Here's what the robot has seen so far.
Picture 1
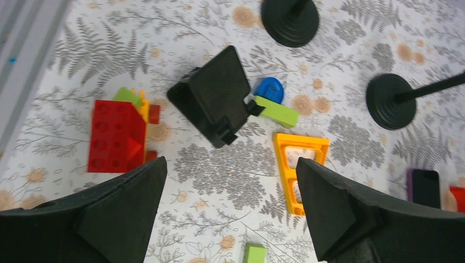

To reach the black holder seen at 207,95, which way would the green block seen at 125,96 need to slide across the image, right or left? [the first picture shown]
Right
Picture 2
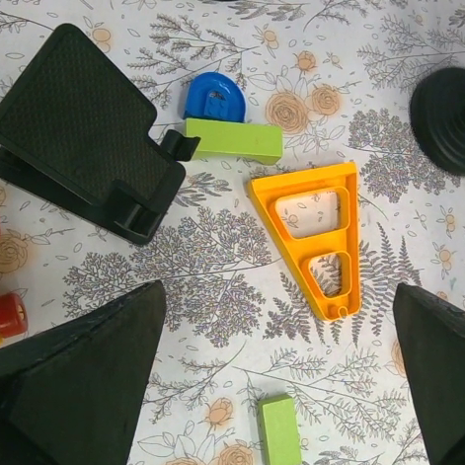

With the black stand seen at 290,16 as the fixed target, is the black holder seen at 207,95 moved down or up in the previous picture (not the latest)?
Up
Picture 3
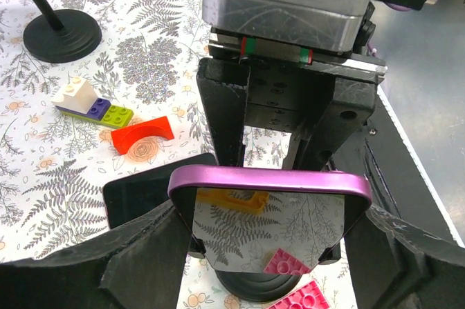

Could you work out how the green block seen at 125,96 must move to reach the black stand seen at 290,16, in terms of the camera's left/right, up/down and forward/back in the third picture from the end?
Right by 8.9 in, then up by 6.3 in, then forward by 5.2 in
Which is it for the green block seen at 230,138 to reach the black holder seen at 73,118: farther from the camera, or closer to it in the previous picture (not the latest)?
Closer
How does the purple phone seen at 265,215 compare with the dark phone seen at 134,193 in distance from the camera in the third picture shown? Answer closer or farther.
Closer
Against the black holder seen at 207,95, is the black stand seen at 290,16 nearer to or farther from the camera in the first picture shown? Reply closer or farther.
Farther
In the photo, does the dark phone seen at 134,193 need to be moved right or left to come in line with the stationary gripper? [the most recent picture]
Right
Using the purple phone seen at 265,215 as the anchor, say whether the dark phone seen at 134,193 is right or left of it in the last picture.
Left
